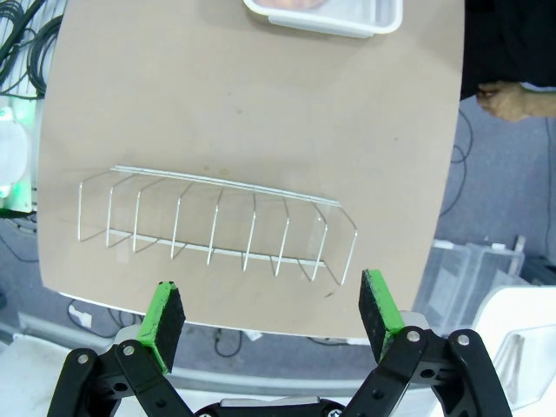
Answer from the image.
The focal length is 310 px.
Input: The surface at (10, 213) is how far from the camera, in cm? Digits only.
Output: 49.8
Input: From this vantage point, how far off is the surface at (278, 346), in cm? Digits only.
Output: 149.4
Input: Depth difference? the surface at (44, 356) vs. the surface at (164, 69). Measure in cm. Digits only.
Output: 83.4
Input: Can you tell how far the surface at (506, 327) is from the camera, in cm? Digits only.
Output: 50.1
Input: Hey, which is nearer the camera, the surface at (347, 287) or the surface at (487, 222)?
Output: surface at (347, 287)
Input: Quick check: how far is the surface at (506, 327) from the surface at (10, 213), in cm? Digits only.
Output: 106.8
